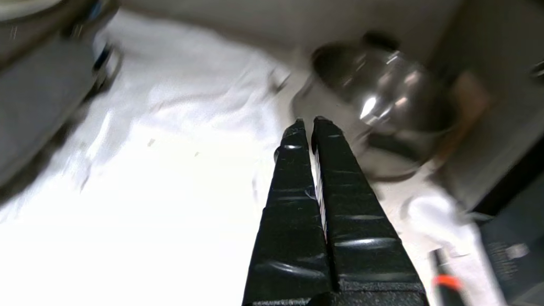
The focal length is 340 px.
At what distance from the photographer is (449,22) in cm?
64.8

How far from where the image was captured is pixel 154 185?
415 millimetres

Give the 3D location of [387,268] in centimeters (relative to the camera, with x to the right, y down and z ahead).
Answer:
(2.5, 2.5, 7.2)

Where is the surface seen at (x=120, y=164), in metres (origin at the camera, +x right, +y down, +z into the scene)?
(-0.185, 0.014, 0.424)

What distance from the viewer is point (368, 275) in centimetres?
7.1

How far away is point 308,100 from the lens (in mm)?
523

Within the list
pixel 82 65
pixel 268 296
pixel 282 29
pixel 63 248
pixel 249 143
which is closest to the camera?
pixel 268 296

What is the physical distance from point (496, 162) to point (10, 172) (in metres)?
0.578

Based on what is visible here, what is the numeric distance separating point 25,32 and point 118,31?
340 millimetres

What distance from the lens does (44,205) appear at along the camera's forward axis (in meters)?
0.365

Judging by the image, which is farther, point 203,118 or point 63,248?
point 203,118

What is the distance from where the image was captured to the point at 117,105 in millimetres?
489

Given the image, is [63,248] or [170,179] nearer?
[63,248]

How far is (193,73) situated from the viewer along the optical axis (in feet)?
1.907

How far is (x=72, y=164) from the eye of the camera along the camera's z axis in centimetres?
40.7

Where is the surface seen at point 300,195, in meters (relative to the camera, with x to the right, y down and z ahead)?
(0.008, 0.012, 0.095)

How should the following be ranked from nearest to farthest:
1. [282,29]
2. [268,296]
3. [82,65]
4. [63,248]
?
[268,296] → [63,248] → [82,65] → [282,29]

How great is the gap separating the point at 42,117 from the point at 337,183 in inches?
14.48

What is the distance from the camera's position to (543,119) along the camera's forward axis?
0.391 metres

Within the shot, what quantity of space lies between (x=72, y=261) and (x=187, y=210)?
0.121m

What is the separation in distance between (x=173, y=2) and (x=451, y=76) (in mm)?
562

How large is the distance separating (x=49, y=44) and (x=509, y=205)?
22.84 inches

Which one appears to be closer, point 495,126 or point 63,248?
point 63,248
